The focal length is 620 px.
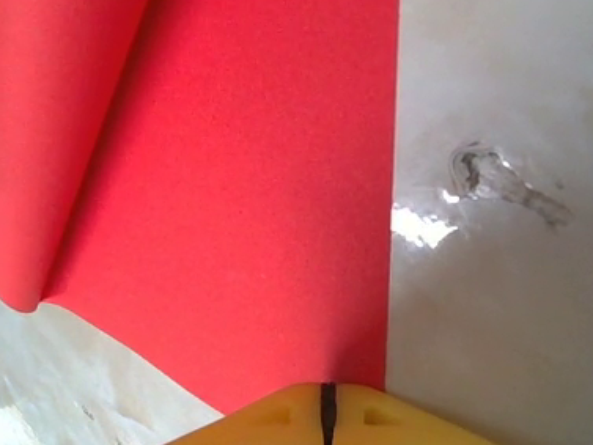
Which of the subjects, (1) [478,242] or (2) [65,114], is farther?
(2) [65,114]

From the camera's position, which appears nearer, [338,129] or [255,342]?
[338,129]

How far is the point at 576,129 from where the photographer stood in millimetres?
59

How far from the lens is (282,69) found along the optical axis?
8.0 cm

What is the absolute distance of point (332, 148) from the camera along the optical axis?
0.079 m

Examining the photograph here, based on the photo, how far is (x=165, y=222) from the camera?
0.108 meters

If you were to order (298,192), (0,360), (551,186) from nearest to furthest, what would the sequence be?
1. (551,186)
2. (298,192)
3. (0,360)

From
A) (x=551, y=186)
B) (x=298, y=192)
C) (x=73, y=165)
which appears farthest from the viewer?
(x=73, y=165)

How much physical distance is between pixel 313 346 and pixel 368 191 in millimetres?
29

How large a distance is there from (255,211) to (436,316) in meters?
0.031

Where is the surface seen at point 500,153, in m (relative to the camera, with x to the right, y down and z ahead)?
(0.022, -0.007, 0.065)

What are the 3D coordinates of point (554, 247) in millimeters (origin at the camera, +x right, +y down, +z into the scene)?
(27, 3, 64)

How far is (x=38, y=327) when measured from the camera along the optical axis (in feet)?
0.550

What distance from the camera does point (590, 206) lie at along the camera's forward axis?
2.37 inches

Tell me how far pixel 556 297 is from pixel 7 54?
8.0cm

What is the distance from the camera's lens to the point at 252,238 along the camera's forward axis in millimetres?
95

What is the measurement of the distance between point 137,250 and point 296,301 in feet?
0.126

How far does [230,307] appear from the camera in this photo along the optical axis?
0.105 meters

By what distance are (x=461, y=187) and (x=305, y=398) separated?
37 millimetres

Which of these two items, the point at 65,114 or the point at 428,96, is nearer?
the point at 428,96

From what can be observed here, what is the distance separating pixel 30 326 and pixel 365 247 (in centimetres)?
12.2

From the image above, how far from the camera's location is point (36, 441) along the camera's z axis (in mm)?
196

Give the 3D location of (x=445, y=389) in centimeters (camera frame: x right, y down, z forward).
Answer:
(1.9, 2.2, 8.1)
